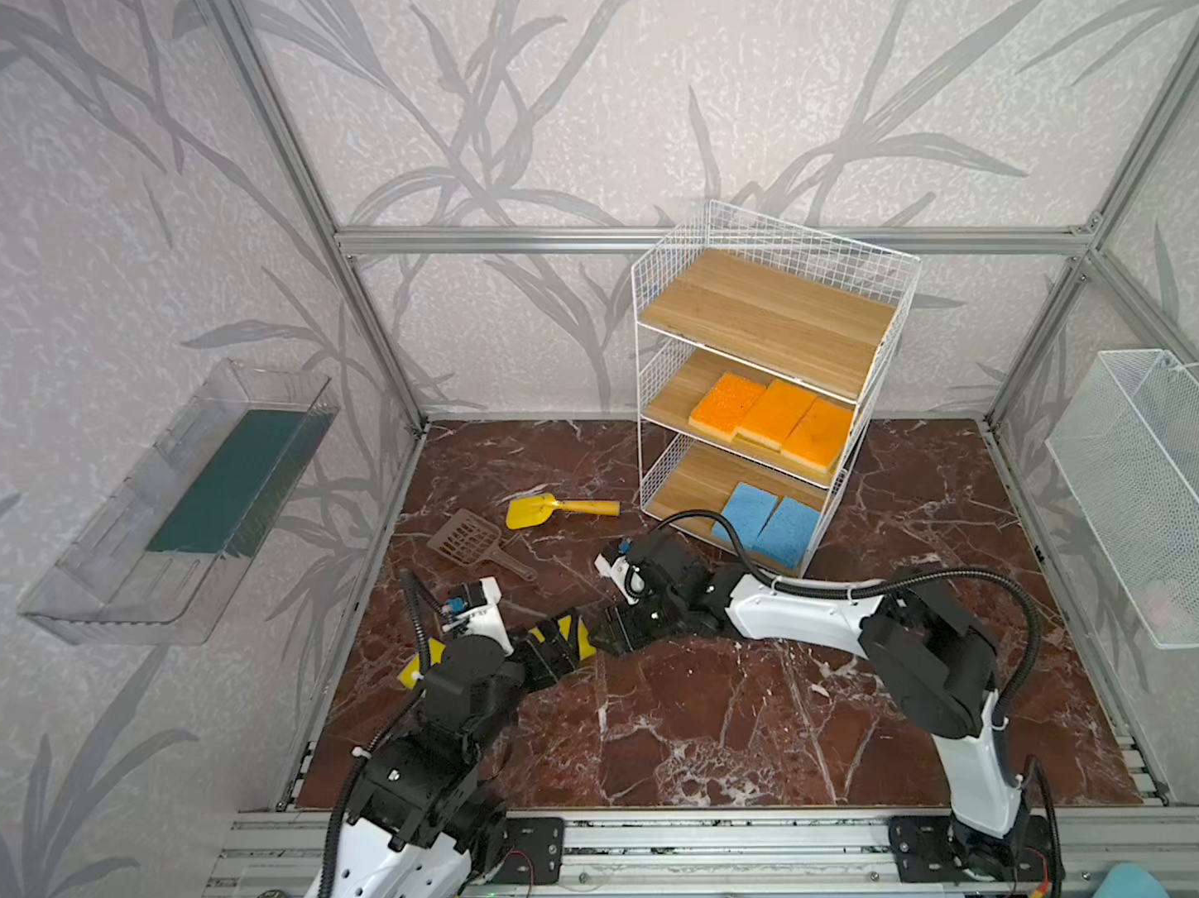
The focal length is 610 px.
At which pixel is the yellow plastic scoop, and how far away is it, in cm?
(529, 509), 107.7 cm
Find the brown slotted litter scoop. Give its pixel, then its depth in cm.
(466, 537), 105.4 cm
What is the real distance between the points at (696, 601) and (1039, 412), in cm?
85.5
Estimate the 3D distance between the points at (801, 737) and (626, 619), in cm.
29.9
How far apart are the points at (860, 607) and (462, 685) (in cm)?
36.1
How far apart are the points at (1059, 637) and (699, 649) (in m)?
0.558
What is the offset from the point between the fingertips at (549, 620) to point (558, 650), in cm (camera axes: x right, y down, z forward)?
3.0, 1.0, -9.3
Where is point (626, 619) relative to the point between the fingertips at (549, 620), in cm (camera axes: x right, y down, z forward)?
9.5, 0.5, 2.5
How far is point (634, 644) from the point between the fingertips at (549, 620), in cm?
11.3
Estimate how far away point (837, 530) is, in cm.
106.7
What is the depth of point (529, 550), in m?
1.041
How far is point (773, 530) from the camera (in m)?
1.032
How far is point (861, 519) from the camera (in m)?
1.082
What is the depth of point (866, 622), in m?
0.528
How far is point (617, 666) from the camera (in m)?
0.910
